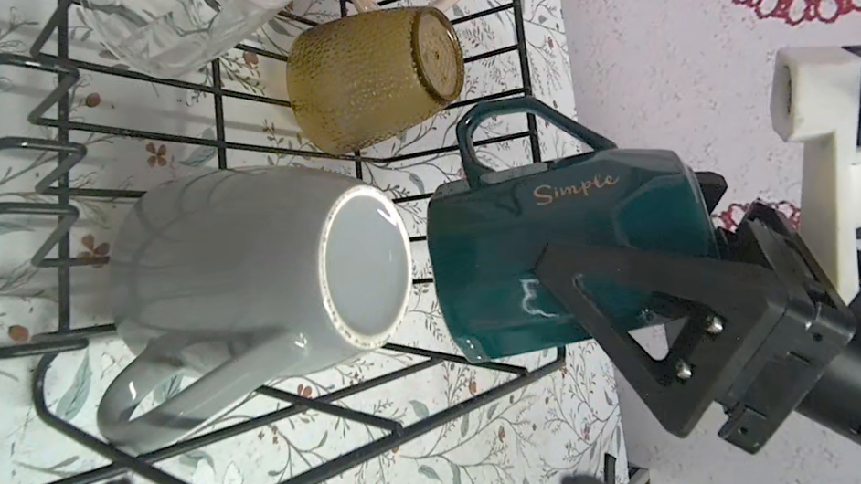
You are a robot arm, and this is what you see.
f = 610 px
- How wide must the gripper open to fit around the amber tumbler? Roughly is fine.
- 7 cm
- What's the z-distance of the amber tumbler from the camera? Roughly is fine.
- 33 cm
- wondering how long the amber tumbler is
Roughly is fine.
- 10 cm
